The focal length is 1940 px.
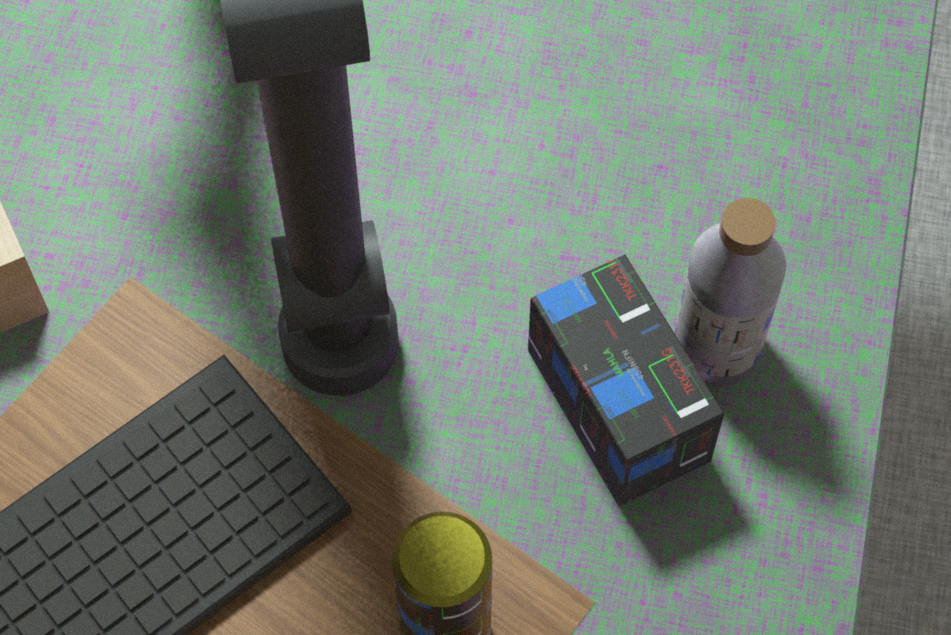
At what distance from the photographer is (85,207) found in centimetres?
126.9

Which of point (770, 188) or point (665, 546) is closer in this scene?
point (665, 546)

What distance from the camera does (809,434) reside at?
119.6 cm

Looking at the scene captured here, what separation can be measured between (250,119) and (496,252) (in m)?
0.193

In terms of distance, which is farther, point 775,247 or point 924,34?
point 924,34

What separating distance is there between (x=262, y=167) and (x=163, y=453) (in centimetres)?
21.8

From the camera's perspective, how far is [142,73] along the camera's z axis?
1.316 m

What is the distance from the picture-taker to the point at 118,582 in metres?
1.139

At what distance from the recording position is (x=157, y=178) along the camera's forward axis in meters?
1.279

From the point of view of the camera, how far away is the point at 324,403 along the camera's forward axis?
47.50 inches

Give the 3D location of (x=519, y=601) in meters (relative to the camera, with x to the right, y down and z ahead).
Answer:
(0.026, 0.168, 1.148)

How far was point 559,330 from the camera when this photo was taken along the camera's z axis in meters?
1.145

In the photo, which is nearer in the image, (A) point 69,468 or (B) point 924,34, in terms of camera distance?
(A) point 69,468

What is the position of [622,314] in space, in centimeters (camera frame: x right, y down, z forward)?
(8.8, -0.2, 115.0)

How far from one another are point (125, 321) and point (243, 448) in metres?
0.126

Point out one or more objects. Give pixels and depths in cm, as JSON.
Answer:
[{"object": "box", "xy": [623, 380], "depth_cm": 113.1}]

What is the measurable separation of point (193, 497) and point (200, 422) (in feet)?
0.160

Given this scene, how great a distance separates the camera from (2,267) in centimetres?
116.7
